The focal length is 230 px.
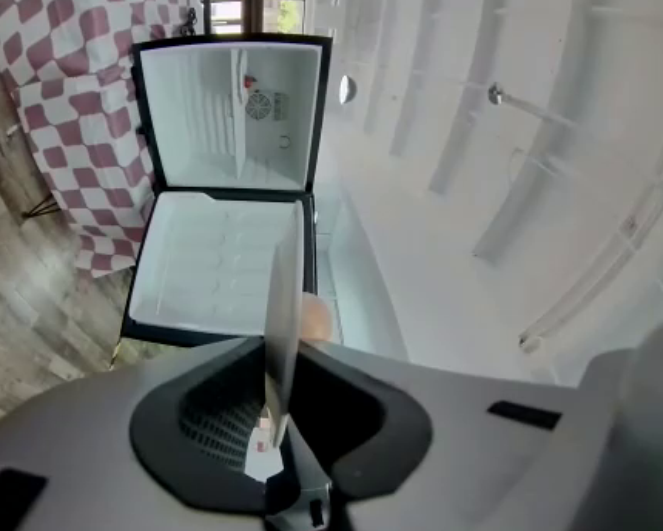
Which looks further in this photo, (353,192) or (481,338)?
(353,192)

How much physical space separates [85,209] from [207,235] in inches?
16.47

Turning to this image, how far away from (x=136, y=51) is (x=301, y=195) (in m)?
0.558

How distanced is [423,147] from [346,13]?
9.879 feet

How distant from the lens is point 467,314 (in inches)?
89.19

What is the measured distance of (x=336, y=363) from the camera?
9.0 centimetres

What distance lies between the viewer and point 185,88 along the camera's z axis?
1.618 ft

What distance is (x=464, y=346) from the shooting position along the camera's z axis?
6.729ft

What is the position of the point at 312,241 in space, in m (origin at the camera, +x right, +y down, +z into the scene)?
(-0.047, -0.059, 0.580)

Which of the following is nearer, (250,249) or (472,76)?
(250,249)

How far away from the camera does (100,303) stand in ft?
3.527

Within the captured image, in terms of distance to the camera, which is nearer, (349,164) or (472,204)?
(472,204)

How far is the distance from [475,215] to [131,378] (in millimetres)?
3409

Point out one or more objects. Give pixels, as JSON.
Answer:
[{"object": "egg", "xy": [315, 317]}, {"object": "plate", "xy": [282, 307]}]

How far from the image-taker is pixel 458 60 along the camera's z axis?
7.473ft

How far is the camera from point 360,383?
7.6 centimetres

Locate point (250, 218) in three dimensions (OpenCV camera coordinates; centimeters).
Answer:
(-20.8, -12.0, 56.7)

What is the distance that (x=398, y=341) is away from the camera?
2.116 meters
